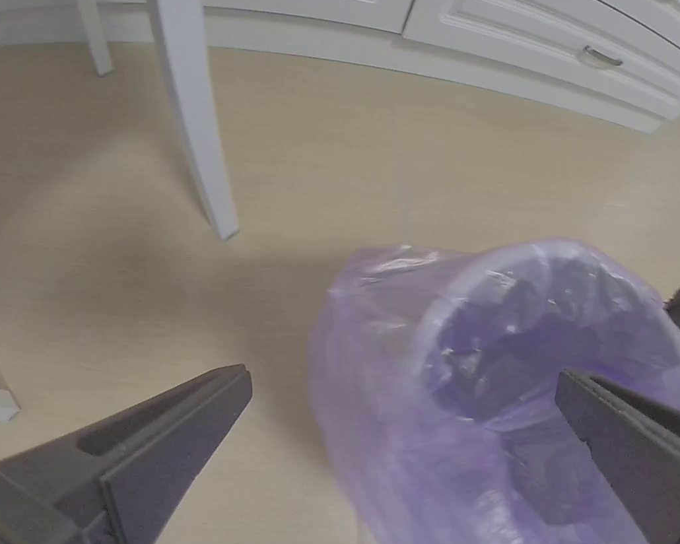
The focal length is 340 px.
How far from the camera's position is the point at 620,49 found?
0.421 meters

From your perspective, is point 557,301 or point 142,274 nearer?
point 557,301

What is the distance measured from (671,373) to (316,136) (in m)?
0.489

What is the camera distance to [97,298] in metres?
0.359

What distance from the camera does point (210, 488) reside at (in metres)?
0.317

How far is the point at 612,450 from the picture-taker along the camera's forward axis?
0.063 m

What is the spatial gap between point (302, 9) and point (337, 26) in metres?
0.067

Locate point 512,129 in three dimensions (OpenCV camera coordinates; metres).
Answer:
(0.324, -0.264, 0.554)

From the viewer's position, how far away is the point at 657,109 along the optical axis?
556mm

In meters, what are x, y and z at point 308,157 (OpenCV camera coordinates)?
(-0.047, -0.158, 0.463)

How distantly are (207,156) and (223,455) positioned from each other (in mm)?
284

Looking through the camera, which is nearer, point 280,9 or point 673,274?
point 280,9

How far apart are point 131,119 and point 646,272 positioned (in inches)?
35.94

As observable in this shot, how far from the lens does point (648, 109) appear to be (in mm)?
560

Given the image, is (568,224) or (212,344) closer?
(212,344)

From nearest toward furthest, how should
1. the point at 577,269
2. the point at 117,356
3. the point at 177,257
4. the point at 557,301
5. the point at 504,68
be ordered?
the point at 577,269, the point at 557,301, the point at 117,356, the point at 177,257, the point at 504,68

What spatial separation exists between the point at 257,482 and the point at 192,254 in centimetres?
25.3

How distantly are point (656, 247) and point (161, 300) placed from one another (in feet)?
2.792

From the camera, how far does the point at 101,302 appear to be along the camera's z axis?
0.359 m

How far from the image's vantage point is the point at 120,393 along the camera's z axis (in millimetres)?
334

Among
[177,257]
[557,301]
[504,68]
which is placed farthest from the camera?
[504,68]

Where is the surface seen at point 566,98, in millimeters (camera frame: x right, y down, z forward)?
(490, -369, 575)

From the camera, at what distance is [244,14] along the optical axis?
0.443m
